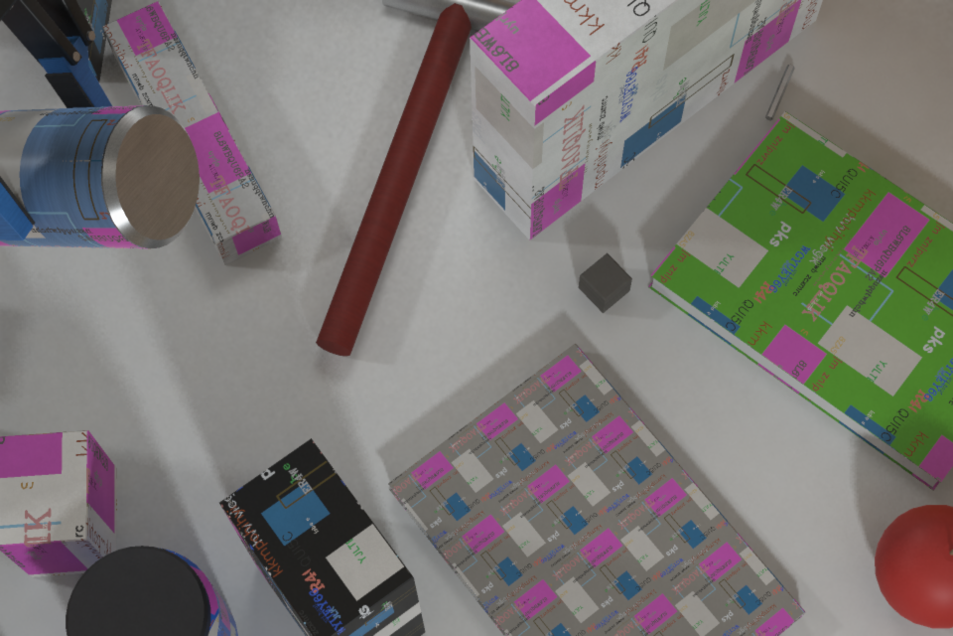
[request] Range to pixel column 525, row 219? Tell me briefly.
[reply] From the viewpoint of this photo, pixel column 525, row 219 is 1158 mm away.
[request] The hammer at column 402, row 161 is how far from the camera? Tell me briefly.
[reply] The depth of the hammer at column 402, row 161 is 1178 mm.
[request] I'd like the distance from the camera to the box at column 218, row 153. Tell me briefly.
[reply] The box at column 218, row 153 appears at a camera distance of 1168 mm.
